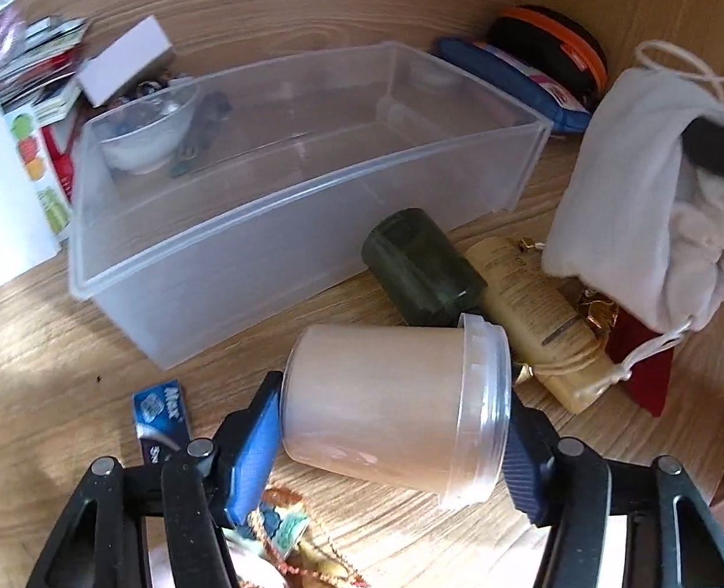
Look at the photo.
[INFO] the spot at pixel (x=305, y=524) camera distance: 11.5 centimetres
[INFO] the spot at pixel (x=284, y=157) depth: 26.3 centimetres
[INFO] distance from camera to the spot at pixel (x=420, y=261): 15.7 centimetres
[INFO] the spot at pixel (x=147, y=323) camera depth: 12.6 centimetres
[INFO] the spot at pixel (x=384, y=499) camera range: 13.1 centimetres
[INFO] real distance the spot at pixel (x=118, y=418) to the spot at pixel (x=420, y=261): 16.4 centimetres
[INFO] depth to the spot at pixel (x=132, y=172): 21.7 centimetres
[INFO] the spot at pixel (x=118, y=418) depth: 13.8 centimetres
